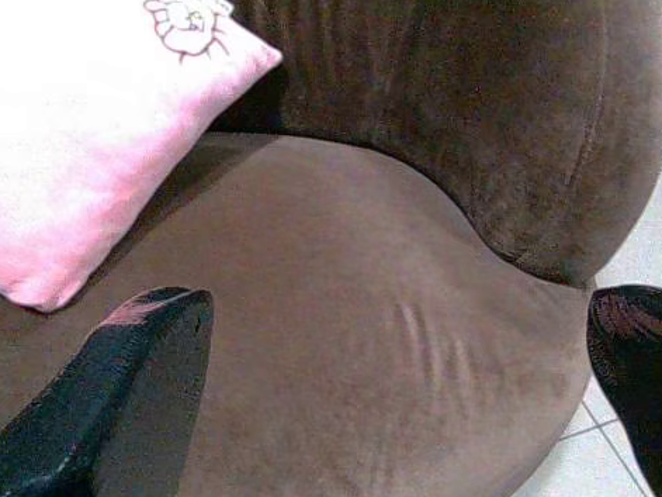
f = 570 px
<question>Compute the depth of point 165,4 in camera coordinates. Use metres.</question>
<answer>Around 0.582 m</answer>
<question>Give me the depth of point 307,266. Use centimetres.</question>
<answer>Around 56.3 cm</answer>
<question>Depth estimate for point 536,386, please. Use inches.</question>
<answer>Around 19.9 in</answer>
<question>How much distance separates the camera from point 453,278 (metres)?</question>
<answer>Around 0.572 m</answer>
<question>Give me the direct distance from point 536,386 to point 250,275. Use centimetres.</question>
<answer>Around 28.4 cm</answer>
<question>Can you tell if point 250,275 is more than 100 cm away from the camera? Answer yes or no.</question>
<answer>No</answer>
